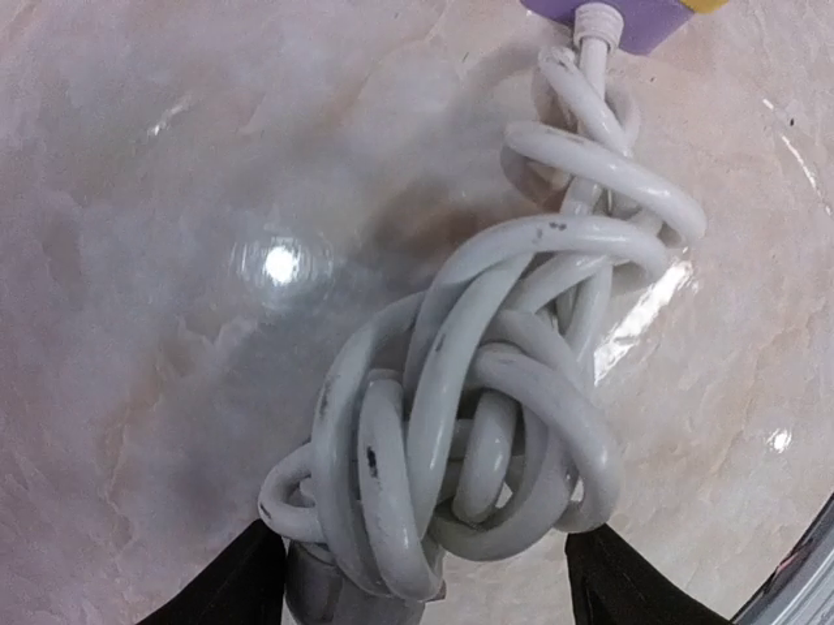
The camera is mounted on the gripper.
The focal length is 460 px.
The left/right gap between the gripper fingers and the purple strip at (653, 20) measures 0.065 m to the right.
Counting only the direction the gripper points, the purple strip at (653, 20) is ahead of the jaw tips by 0.062 m.
